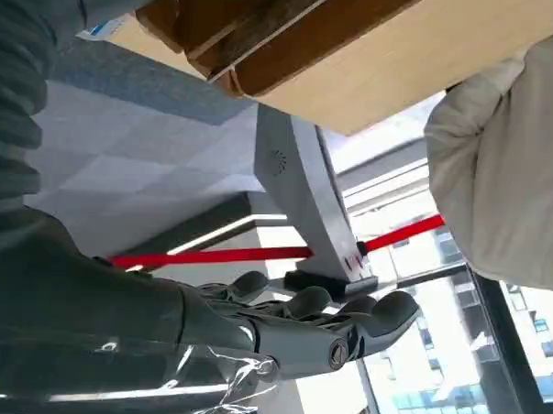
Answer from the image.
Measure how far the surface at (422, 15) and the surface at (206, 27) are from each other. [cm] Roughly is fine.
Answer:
roughly 30 cm
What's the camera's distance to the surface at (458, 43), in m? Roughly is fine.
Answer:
roughly 0.45 m
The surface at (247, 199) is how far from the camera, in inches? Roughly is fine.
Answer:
roughly 119 in
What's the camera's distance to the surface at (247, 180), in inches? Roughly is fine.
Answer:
roughly 111 in
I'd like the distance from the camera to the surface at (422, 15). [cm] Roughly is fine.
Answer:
roughly 38 cm
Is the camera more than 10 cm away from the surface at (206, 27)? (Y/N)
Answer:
Y
